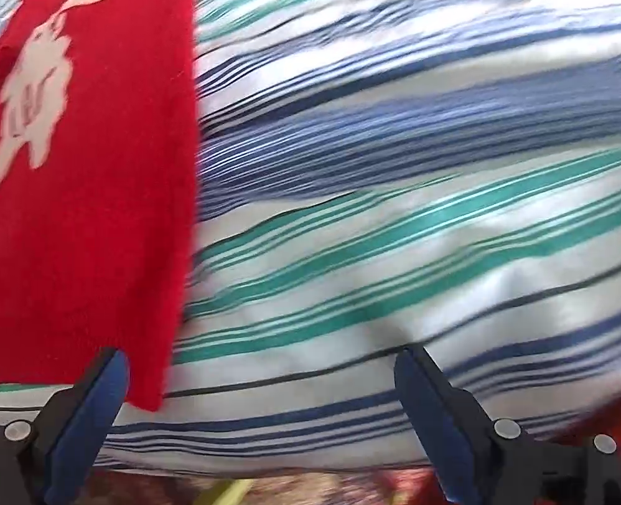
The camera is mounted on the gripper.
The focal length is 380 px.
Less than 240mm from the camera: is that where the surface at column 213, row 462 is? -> yes
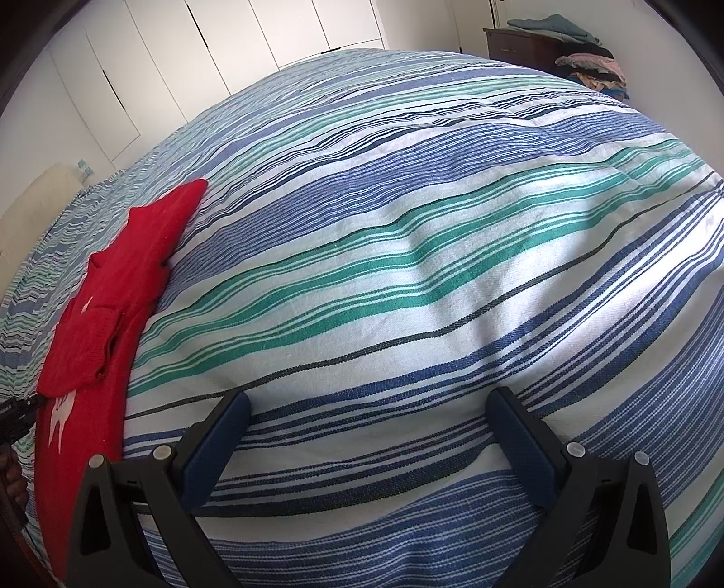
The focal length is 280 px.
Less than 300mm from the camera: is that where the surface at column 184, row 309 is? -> yes
